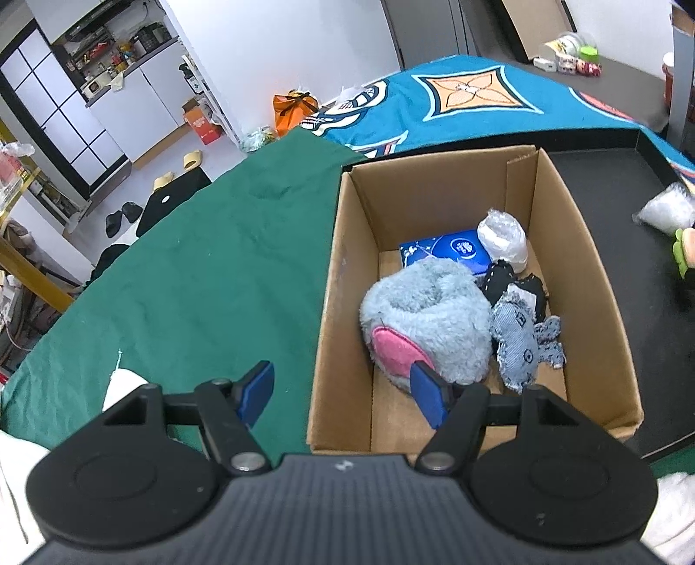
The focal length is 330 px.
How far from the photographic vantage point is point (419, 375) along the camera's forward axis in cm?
12.1

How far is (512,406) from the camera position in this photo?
0.081m

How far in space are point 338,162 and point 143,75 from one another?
2.302 metres

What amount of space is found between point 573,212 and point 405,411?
0.168 meters

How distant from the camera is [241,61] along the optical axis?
107.9 cm

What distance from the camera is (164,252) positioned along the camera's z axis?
44.1 centimetres

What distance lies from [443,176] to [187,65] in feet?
5.304

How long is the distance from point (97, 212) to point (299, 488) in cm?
284.2

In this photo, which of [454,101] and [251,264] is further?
[454,101]

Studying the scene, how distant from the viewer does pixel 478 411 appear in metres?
0.077

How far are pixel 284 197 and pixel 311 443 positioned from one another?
1.148 feet

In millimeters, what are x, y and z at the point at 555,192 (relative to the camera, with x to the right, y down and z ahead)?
(141, -64, 173)

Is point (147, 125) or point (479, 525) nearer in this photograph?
point (479, 525)

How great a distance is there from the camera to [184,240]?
439 mm

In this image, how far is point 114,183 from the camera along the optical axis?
2.168 metres

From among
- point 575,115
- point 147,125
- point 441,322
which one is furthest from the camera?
point 147,125

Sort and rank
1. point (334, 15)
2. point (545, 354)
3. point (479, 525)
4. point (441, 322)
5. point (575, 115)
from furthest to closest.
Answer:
point (334, 15)
point (575, 115)
point (545, 354)
point (441, 322)
point (479, 525)

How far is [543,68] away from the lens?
48.0cm

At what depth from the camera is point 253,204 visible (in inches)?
16.96

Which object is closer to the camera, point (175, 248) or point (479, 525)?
point (479, 525)

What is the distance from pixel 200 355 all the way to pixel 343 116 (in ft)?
1.389

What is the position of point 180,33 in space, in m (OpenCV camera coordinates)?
(-0.677, -1.073, 0.905)

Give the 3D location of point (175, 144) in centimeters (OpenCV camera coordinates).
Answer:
(-126.0, -109.6, 203.5)
